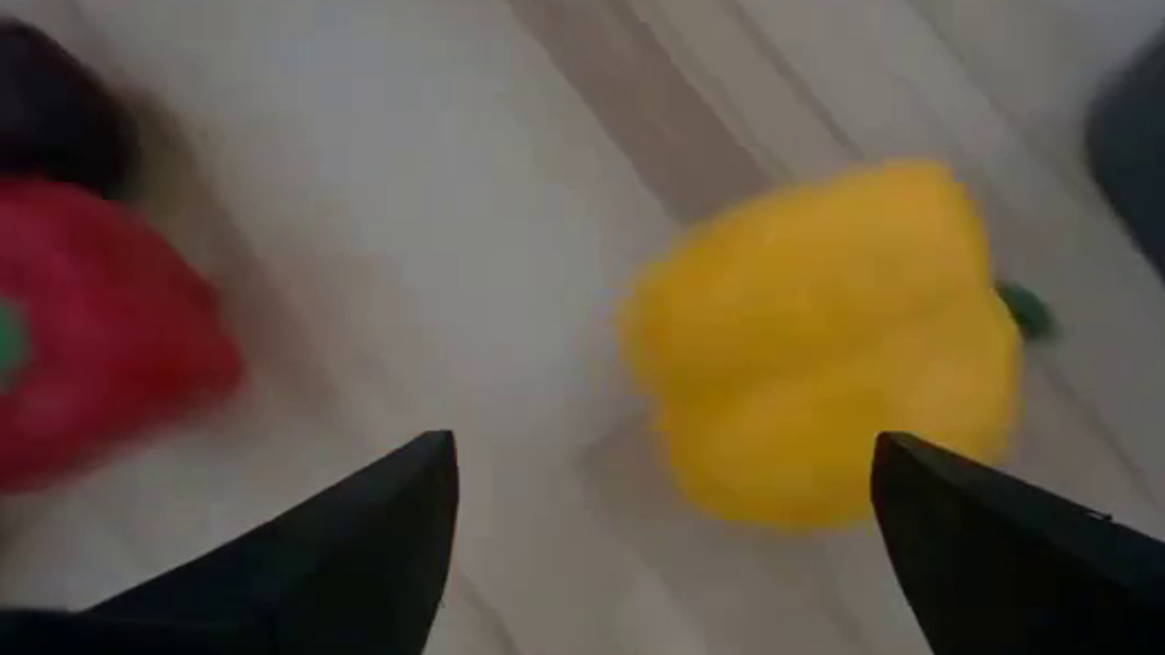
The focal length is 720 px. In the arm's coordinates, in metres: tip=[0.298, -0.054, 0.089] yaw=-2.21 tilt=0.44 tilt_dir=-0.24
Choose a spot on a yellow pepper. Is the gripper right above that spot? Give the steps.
Yellow pepper: pixel (822, 345)
Going straight down, the gripper lands at: (696, 436)
Error right in the picture: about 0.025 m
Error up in the picture: about 0.018 m
Picture right, in the arm's axes = (cos(yaw), sin(yaw)) = (cos(-2.21), sin(-2.21)) = (-0.597, -0.803)
Picture up, in the arm's axes = (-sin(yaw), cos(yaw)) = (0.803, -0.597)
Move = error right * picture right + error up * picture up = 0.025 * (-0.597, -0.803) + 0.018 * (0.803, -0.597) = (0.000, -0.031) m
New position = tip + move = (0.298, -0.054) + (0.000, -0.031) = (0.298, -0.085) m
Length of the move = sqrt(0.000^2 + (-0.031)^2) = 0.031 m
Lined up (within 0.02 m)? 0.031 >= 0.02, so no
